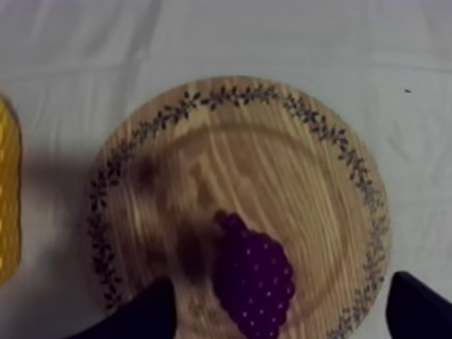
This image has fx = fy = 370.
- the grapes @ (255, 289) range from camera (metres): 0.361
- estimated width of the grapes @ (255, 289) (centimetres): 9.0
